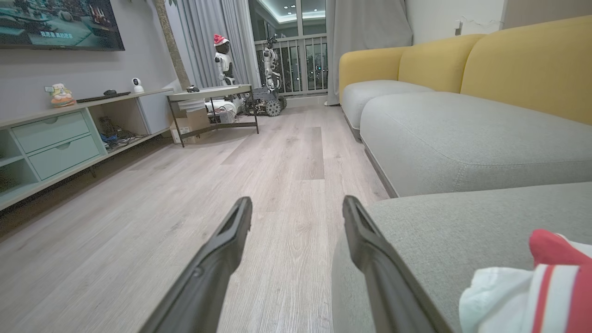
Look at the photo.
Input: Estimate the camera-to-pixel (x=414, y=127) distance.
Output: 0.84 m.
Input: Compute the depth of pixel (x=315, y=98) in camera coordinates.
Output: 3.65 m.
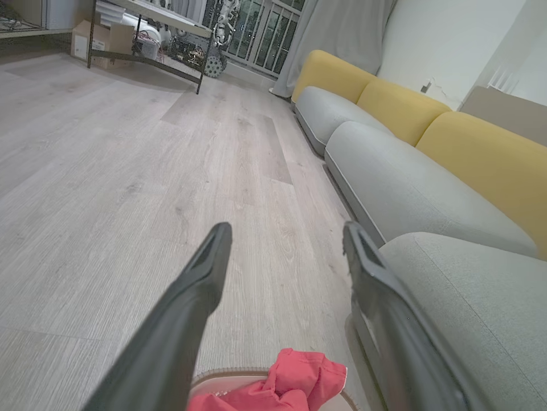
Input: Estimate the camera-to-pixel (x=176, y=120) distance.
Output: 1.59 m.
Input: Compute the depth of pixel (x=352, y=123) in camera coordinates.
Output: 1.71 m.
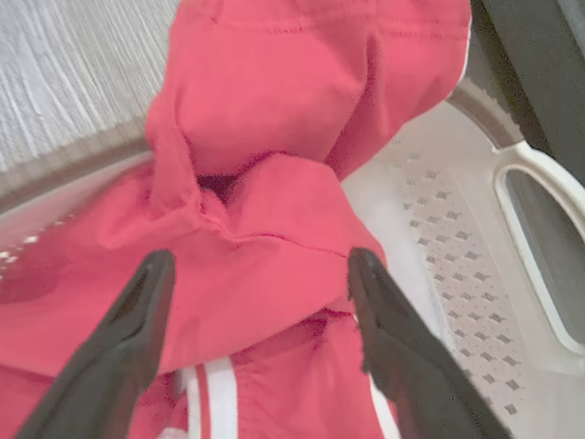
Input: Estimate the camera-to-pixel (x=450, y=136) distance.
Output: 0.21 m.
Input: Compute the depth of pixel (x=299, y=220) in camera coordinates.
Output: 0.15 m.
